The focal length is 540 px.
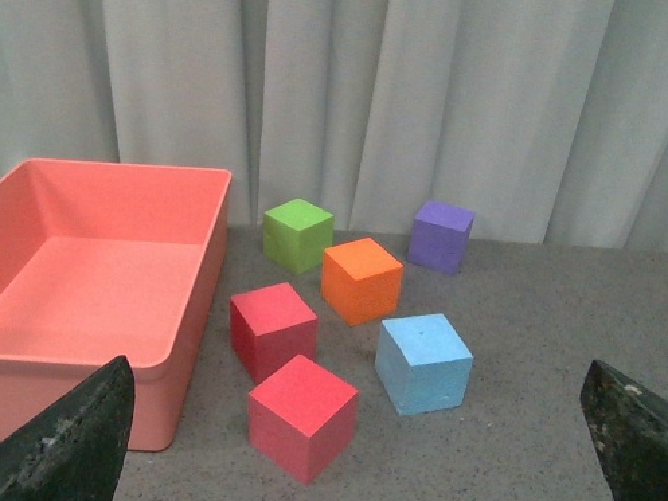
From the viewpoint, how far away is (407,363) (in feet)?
1.418

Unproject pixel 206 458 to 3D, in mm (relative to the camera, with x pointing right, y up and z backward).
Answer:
(-99, -161, -402)

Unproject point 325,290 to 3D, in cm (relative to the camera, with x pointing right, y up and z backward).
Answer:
(-0.9, -4.4, -58.6)

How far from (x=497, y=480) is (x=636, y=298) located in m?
0.359

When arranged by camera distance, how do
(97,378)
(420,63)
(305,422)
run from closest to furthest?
(97,378) → (305,422) → (420,63)

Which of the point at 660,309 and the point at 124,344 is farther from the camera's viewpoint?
the point at 660,309

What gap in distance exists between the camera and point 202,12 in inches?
23.63

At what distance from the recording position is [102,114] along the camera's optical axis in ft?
2.235

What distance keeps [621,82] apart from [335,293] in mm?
421

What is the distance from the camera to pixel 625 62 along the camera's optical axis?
2.108 feet

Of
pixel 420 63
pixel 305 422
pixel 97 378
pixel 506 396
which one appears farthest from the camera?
pixel 420 63

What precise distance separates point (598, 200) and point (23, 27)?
73.2 cm

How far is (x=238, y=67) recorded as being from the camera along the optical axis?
2.086 ft

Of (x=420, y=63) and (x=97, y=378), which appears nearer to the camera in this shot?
(x=97, y=378)

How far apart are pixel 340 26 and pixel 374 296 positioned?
0.311 meters

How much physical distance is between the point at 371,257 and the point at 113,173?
1.050 ft

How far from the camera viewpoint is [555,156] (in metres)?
0.679

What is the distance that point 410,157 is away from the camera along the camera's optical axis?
674 mm

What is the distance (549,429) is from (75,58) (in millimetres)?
647

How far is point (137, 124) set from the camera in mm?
668

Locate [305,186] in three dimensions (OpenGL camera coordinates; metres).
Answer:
(-0.037, 0.083, -0.701)

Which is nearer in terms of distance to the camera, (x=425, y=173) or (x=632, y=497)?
(x=632, y=497)

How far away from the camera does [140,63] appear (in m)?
0.631
